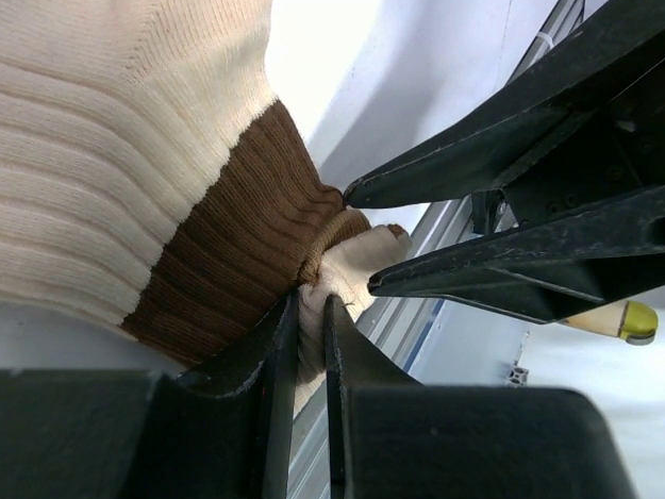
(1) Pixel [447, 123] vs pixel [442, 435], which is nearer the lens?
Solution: The closer one is pixel [442, 435].
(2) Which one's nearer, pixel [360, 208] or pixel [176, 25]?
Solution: Pixel [176, 25], I think.
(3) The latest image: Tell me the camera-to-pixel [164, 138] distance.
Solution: 9.4 cm, roughly.
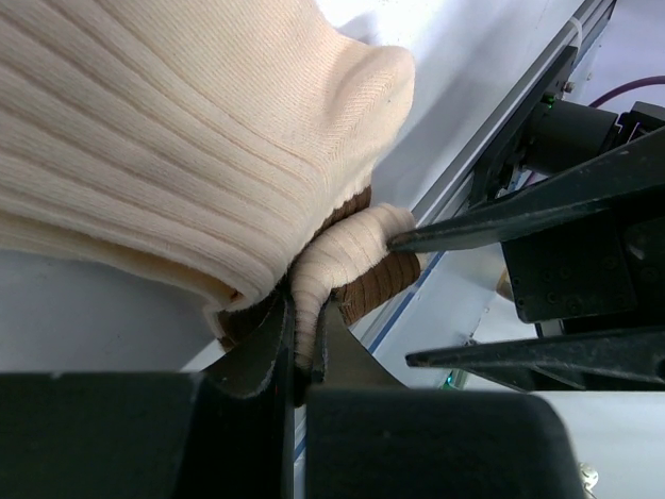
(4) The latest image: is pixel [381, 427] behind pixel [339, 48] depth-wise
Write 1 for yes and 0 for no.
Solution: 0
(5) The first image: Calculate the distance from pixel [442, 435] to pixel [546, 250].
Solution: approx 10.2 cm
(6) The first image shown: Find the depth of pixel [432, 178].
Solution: Looks like 15.0 cm.
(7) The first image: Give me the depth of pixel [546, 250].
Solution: It's about 11.7 cm away.
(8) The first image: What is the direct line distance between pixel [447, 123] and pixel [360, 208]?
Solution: Around 13.0 cm.
